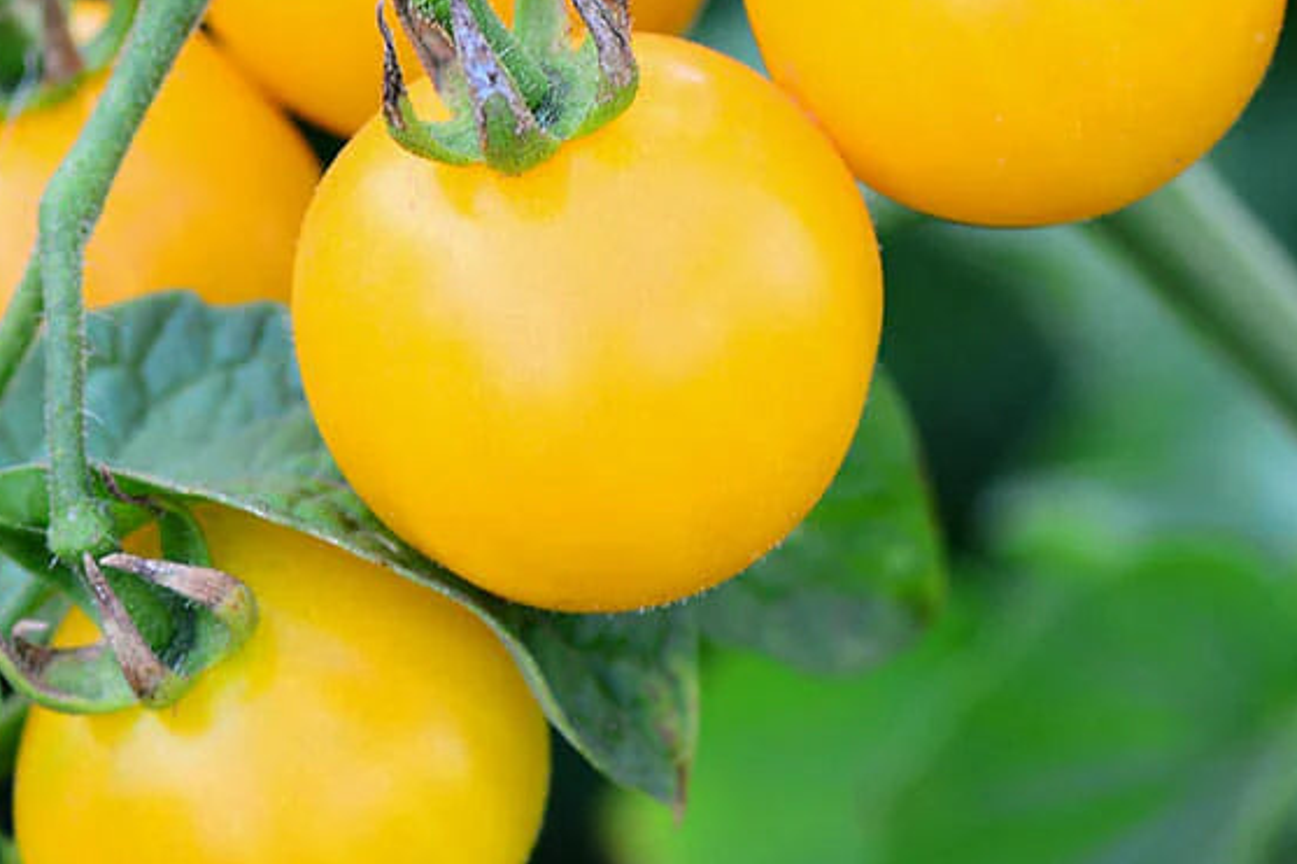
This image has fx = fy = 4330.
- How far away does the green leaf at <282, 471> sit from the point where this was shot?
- about 0.195m
